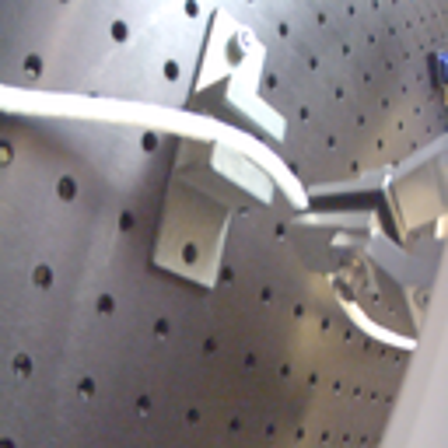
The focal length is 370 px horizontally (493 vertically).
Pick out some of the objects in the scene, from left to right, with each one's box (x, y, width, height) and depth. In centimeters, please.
- white cable: [0, 84, 308, 126]; 10.0 cm
- metal bracket: [154, 10, 133, 277]; 13.7 cm

